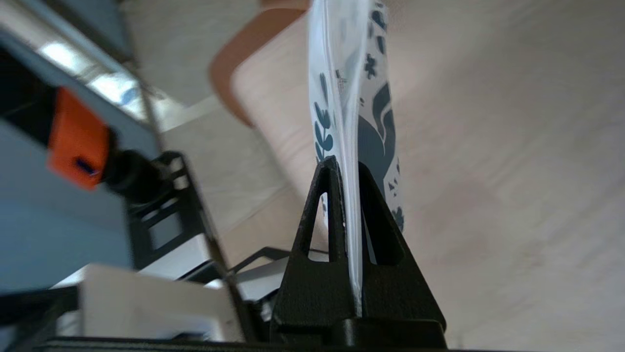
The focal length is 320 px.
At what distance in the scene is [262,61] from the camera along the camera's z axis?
0.414 meters

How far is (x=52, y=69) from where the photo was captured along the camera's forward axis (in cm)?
133.0

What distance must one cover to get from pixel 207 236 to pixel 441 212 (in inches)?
16.33

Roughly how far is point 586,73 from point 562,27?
0.185 ft

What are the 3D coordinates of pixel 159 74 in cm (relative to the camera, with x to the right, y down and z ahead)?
(-104.6, -67.7, 212.5)

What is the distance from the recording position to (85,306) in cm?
25.3

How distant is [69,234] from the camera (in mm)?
928

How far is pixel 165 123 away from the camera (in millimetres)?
1856

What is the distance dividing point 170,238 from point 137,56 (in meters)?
2.320

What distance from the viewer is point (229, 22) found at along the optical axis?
2.011 m

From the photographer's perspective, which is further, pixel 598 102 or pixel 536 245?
pixel 598 102

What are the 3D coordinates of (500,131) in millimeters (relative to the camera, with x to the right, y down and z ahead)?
(152, -34, 254)

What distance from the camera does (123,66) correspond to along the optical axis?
2.016 m

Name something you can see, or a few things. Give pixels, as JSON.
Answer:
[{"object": "bag", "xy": [349, 98]}]

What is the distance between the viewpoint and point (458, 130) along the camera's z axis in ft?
0.887

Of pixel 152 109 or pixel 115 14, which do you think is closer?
pixel 152 109

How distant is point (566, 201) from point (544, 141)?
0.050 m

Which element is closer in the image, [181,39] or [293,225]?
[293,225]
